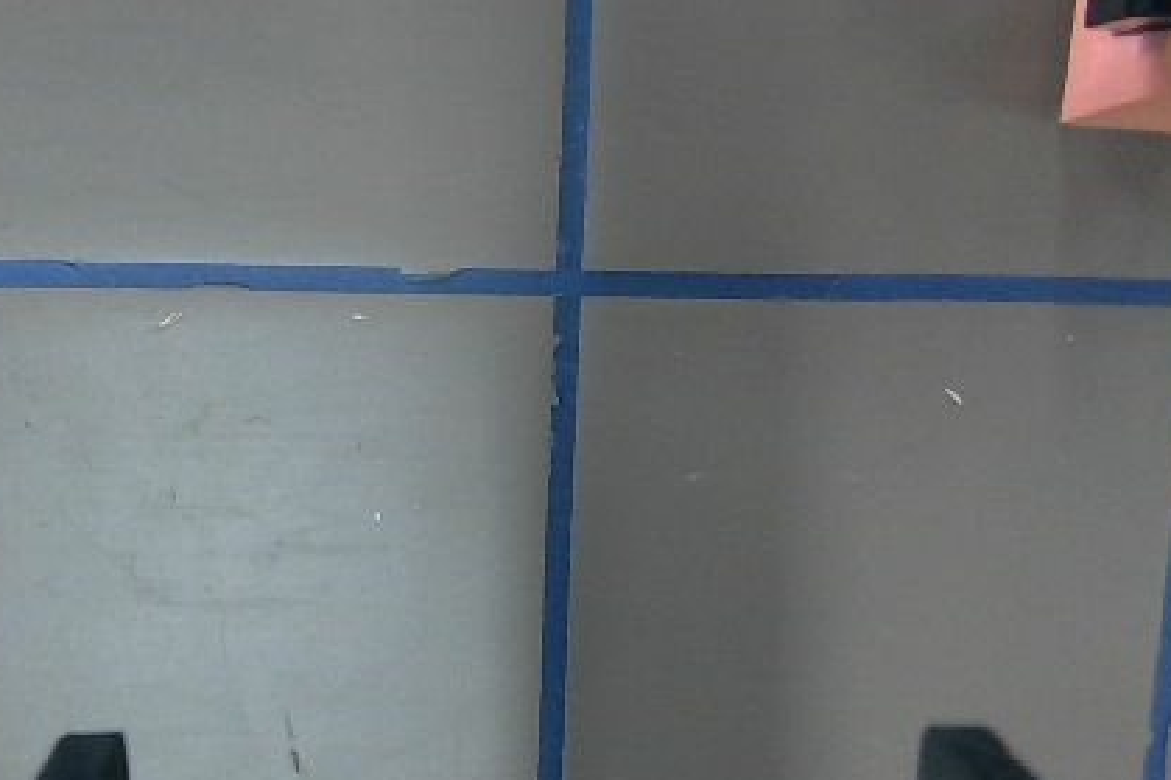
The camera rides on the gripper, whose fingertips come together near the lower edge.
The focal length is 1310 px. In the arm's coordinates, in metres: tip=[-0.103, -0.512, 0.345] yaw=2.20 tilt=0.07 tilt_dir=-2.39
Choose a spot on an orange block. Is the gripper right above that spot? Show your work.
Orange block: at (1141, 79)
Where the gripper would land: (487, 417)
Error right in the picture ≈ 0.211 m
Error up in the picture ≈ 0.115 m
Picture right, in the arm's axes = (cos(yaw), sin(yaw)) = (cos(2.20), sin(2.20)) = (-0.589, 0.808)
Picture up, in the arm's axes = (-sin(yaw), cos(yaw)) = (-0.808, -0.589)
Move = error right · picture right + error up · picture up = 0.211 · (-0.589, 0.808) + 0.115 · (-0.808, -0.589) = (-0.217, 0.103) m
New position = tip + move = (-0.103, -0.512) + (-0.217, 0.103) = (-0.320, -0.409) m
Length of the move = √((-0.217)² + 0.103²) = 0.240 m
Lined up (within 0.02 m)? 0.240 ≥ 0.02, so no
